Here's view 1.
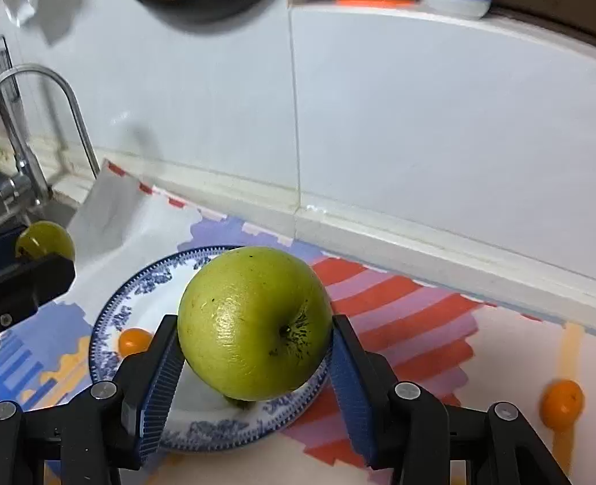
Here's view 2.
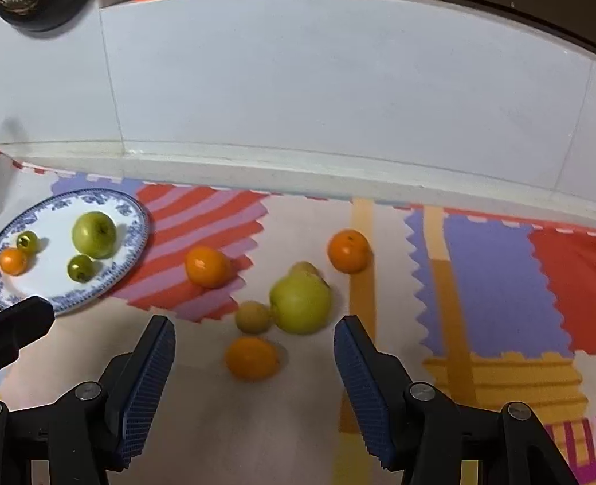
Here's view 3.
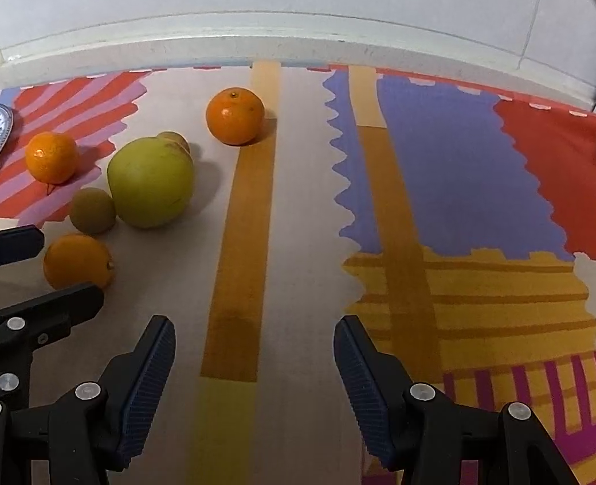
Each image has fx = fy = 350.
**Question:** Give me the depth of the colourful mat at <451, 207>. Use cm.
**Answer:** 21.6 centimetres

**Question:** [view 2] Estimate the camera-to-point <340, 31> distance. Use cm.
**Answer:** 30.6 centimetres

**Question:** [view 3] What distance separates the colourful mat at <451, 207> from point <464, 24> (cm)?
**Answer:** 19.6 centimetres

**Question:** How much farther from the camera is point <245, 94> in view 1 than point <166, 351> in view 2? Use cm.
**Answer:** 21.5 centimetres

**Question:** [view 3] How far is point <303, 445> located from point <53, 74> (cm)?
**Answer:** 40.3 centimetres

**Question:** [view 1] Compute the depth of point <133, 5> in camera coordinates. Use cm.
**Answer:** 29.7 centimetres

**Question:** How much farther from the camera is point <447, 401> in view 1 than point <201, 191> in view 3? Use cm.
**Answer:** 3.5 centimetres

